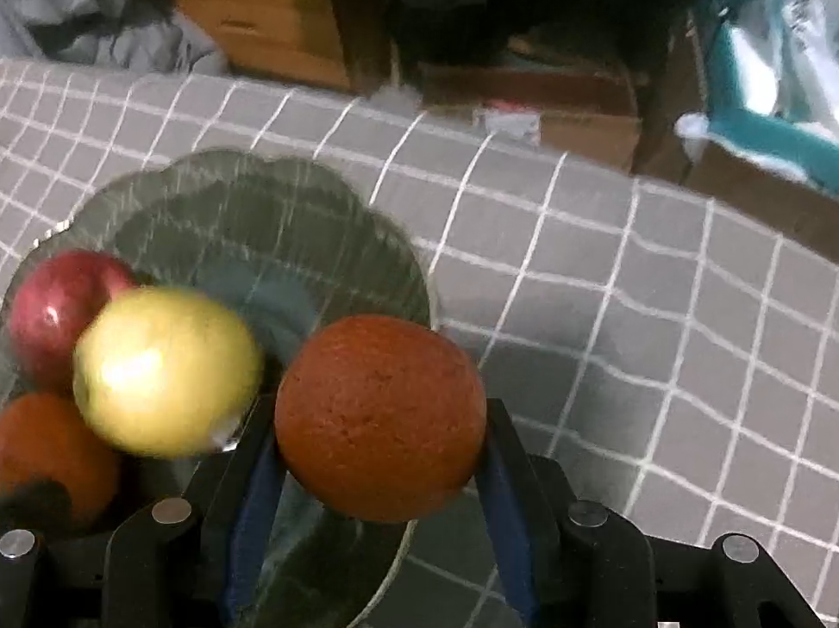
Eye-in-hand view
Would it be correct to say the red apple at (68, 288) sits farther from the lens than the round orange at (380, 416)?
yes
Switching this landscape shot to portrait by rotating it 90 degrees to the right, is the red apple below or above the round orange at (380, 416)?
above
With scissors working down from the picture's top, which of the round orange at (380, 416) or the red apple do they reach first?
the red apple
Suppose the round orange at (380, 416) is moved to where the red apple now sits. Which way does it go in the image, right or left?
left
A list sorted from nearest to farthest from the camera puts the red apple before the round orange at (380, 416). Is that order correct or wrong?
wrong
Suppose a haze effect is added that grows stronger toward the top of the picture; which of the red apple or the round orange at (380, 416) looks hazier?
the red apple
